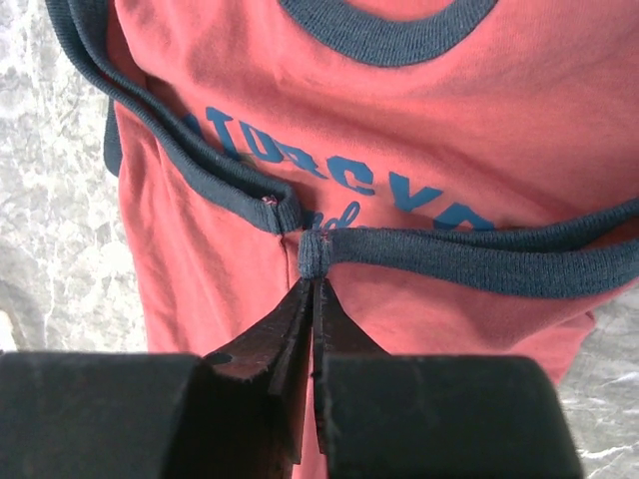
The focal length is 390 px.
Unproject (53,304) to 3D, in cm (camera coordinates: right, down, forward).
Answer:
(-23.8, 5.8, 33.7)

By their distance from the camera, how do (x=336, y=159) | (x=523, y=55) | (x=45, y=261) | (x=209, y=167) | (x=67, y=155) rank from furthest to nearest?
(x=45, y=261)
(x=67, y=155)
(x=209, y=167)
(x=336, y=159)
(x=523, y=55)

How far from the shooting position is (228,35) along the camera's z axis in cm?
15.5

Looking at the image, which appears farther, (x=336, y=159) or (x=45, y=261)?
(x=45, y=261)

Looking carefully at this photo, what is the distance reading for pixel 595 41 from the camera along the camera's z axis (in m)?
0.105

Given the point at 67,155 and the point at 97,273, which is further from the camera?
the point at 97,273

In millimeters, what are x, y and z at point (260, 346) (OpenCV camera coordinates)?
(-14, 23, 82)

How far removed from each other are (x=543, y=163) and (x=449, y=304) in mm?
62

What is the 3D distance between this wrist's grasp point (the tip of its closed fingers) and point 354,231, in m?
0.028

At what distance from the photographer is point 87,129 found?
0.243 metres

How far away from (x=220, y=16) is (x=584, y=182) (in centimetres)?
15.0

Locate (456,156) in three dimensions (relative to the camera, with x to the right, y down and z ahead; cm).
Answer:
(4.8, -3.1, 14.6)

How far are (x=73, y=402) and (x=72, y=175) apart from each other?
0.285 m

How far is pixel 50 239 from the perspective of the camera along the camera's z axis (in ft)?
0.998

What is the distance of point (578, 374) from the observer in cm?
16.4

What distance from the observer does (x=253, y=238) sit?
0.194m

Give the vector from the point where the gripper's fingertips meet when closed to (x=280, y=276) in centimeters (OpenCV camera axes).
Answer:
(-1.8, 0.1, 4.6)

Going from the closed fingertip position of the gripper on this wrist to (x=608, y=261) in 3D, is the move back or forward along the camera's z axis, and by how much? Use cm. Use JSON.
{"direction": "back", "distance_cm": 2.4}

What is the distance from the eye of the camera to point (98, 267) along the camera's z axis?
28.8cm

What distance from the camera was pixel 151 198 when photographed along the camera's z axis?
0.719 feet

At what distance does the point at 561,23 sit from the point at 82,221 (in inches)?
11.73

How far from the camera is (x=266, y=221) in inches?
6.98

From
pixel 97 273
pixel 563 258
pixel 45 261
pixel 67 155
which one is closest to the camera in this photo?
pixel 563 258

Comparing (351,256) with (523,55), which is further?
(351,256)

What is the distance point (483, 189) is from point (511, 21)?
0.187 ft

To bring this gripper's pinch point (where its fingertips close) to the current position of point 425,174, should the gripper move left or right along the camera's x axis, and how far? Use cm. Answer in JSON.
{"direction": "right", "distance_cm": 4.2}

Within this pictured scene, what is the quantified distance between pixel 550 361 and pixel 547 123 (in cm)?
9.6
